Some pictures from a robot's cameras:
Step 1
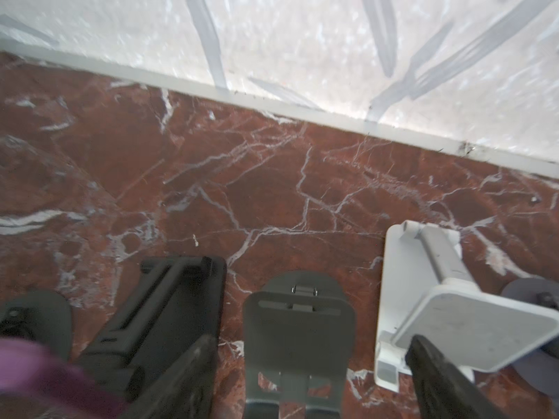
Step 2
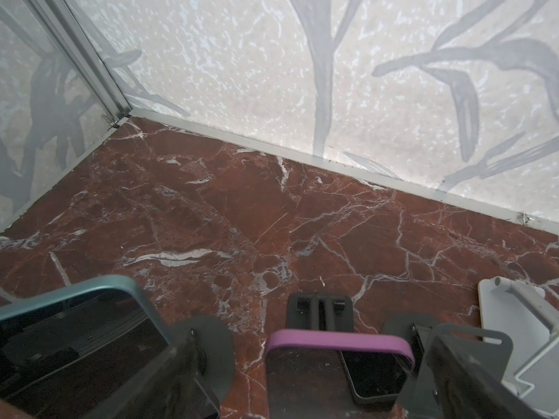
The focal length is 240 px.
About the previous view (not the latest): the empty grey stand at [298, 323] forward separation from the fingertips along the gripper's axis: 21 mm
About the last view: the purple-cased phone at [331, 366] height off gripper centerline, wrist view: down: 24 mm
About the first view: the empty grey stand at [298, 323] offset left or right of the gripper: left: 4 mm
